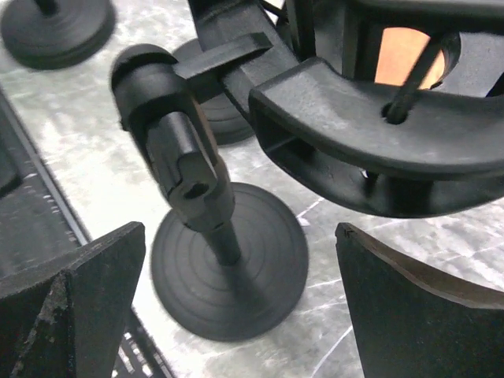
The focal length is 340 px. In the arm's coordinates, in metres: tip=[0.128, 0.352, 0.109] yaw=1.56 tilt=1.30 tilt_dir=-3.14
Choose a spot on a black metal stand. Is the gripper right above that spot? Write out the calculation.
Black metal stand: pixel (230, 248)
Going straight down, the gripper lands at: (238, 230)
Gap right in the picture ≈ -0.011 m
Gap up in the picture ≈ 0.008 m (measured in the arm's xy plane; from this camera angle, the point appears below the landing spot)
Picture right, in the arm's axes = (cos(yaw), sin(yaw)) = (cos(1.56), sin(1.56)) = (0.011, 1.000)
Picture up, in the arm's axes = (-sin(yaw), cos(yaw)) = (-1.000, 0.011)
Move = gap right × picture right + gap up × picture up = -0.011 × (0.011, 1.000) + 0.008 × (-1.000, 0.011) = (-0.008, -0.011) m
New position = tip + move = (0.128, 0.352) + (-0.008, -0.011) = (0.120, 0.341) m
Distance to move = √((-0.008)² + (-0.011)²) = 0.014 m
Lined up (within 0.02 m)? 0.014 < 0.02, so yes
